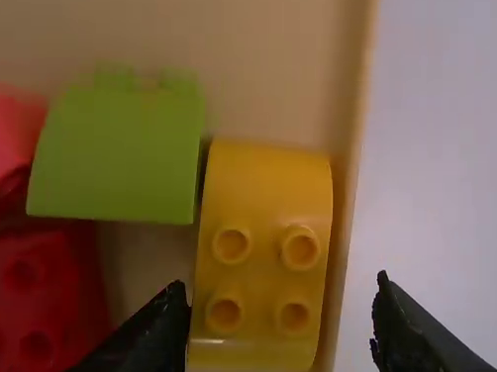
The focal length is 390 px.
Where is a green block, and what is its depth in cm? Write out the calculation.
Position in the image: (117, 154)
Edge pixels: (39, 139), (199, 149)
Size in pixels = sqrt((199 - 39)^2 + (149 - 139)^2) = 160 px
True size: about 3.3 cm
Distance from the camera = focal length * true size / size in pixels = 390 * 3.3 / 160 = 8.0 cm
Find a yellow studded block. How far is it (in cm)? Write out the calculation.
Position in the image: (266, 199)
Edge pixels: (252, 367), (273, 147)
Size in pixels = sqrt((273 - 252)^2 + (367 - 147)^2) = 221 px
True size: about 5.5 cm
Distance from the camera = focal length * true size / size in pixels = 390 * 5.5 / 221 = 9.7 cm
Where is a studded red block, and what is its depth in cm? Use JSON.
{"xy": [29, 311], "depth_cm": 8.3}
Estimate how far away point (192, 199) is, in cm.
8.2
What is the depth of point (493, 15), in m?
0.120
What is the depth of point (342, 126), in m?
0.115
